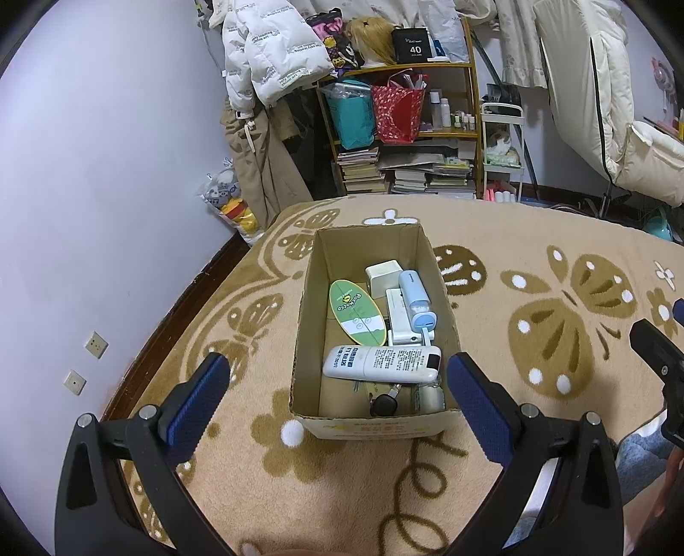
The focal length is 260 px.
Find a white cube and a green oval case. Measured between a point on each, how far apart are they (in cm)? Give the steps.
White cube: pixel (384, 277), depth ≈ 35.9 cm
Green oval case: pixel (353, 312), depth ≈ 35.2 cm
Offset in the image plane ≈ 6.4 cm
Depth offset = 35.9 - 35.2 = 0.7 cm
Total distance = √(offset in the image plane² + depth offset²) = √(6.4² + 0.7²) = 6.4 cm
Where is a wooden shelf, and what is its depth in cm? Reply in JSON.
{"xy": [445, 133], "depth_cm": 93.8}
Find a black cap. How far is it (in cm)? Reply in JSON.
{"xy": [384, 404], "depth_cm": 26.3}
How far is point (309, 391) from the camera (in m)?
0.251
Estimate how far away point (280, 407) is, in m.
0.298
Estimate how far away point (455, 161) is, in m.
1.046
